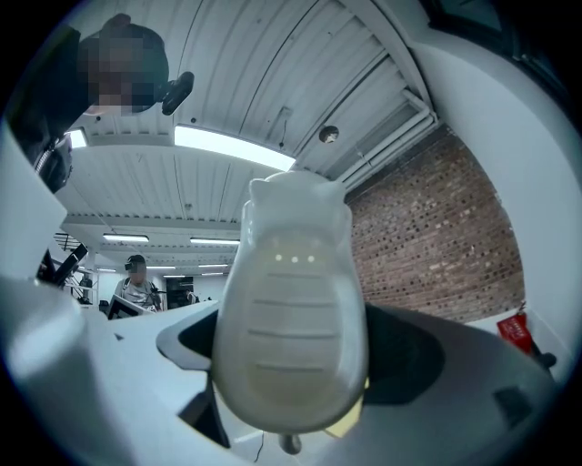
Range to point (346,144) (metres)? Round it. Approximately 1.58 m.
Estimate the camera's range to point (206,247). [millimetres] Approximately 3953 mm.
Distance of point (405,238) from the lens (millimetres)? Approximately 1393 mm.
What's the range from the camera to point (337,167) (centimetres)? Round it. Approximately 200 cm.
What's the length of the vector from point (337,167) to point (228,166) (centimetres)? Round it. Approximately 162 cm.
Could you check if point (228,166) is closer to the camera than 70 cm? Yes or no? No.
